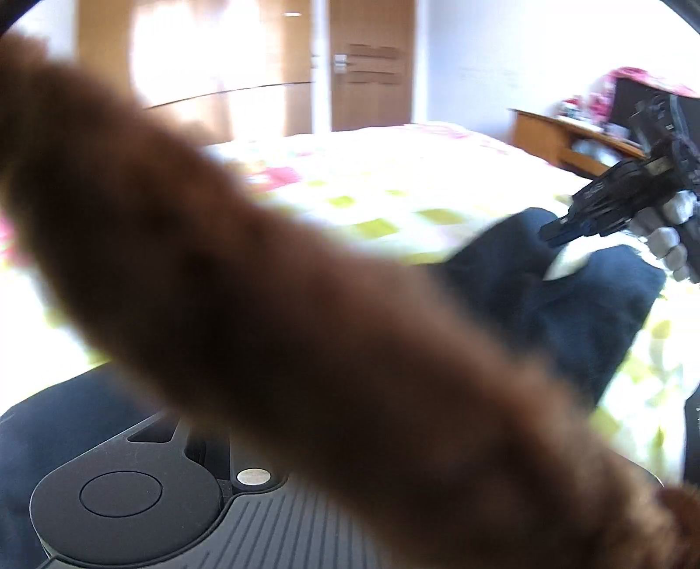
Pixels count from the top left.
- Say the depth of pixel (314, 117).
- 2.14 m
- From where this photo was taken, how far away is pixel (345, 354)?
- 0.07 m
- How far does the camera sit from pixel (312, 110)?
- 2.07 m
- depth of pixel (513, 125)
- 1.51 m
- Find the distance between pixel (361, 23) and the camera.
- 2.17 m
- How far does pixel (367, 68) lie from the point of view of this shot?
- 2.47 m
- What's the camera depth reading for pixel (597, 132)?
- 1.04 m
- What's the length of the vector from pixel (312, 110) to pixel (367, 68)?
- 0.97 m
